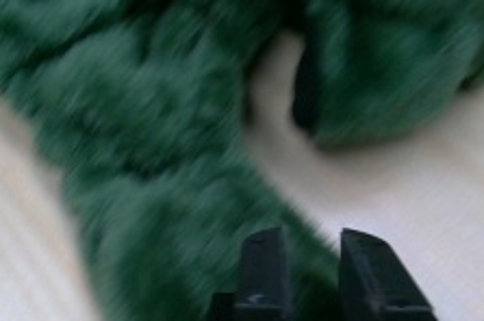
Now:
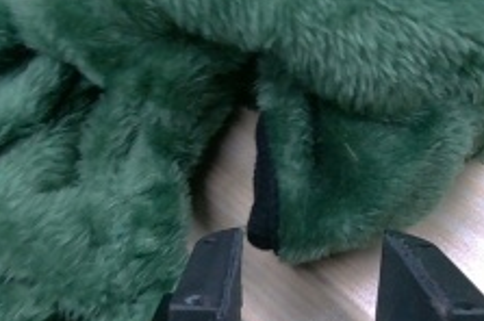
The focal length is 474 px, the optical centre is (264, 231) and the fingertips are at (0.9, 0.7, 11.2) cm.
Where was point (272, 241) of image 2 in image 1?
[309, 120]
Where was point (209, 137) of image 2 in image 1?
[261, 41]
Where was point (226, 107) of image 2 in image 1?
[277, 18]
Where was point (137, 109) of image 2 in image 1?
[206, 9]
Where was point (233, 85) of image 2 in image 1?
[285, 0]
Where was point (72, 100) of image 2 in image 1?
[147, 3]
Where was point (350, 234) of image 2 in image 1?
[370, 118]
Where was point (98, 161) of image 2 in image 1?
[169, 51]
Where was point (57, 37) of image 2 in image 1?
out of view
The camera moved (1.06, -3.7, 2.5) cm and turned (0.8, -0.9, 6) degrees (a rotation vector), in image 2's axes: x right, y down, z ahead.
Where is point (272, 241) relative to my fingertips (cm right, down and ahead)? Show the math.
Same point in image 1: (309, 120)
Lens distortion: small
Without the rotation = (309, 120) rotated by (-0.8, 0.9, -6) degrees = (305, 122)
Shift in y = 122 - 241 = -119 px
Pixels from centre = 122 - 231 = -109 px
Depth = (focal length * move down - pixels from centre * move ahead) / shift = (474 * (-3.7) - (-109) * 2.5) / (-119) = (-1753.8 - (-272.5)) / (-119) = -1481.3 / (-119) = 12.4 cm
Right of the camera = (x - centre x) * depth / focal length = (272 - 264) * 12.4 / 474 = 0.2 cm
Down from the camera = (y - centre y) * depth / focal length = (241 - 231) * 12.4 / 474 = 0.3 cm
From the fingertips = (right, down, depth) - fingertips = (0.2, 0.3, 12.4) - (0.9, 0.7, 11.2) = (-0.7, -0.4, 1.2) cm
Between the fingers? maybe
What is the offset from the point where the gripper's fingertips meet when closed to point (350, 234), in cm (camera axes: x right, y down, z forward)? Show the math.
Same point in image 1: (370, 118)
Lens distortion: small
Without the rotation = (370, 118) rotated by (-0.8, 0.9, -6) degrees = (365, 114)
Shift in y = 114 - 234 = -120 px
Pixels from centre = 114 - 231 = -117 px
Depth = (focal length * move down - pixels from centre * move ahead) / shift = (474 * (-3.7) - (-117) * 2.5) / (-120) = (-1753.8 - (-292.5)) / (-120) = -1461.3 / (-120) = 12.2 cm
Right of the camera = (x - centre x) * depth / focal length = (350 - 264) * 12.2 / 474 = 2.2 cm
Down from the camera = (y - centre y) * depth / focal length = (234 - 231) * 12.2 / 474 = 0.1 cm
From the fingertips = (right, down, depth) - fingertips = (2.2, 0.1, 12.2) - (0.9, 0.7, 11.2) = (1.3, -0.6, 1.0) cm
Between the fingers? maybe
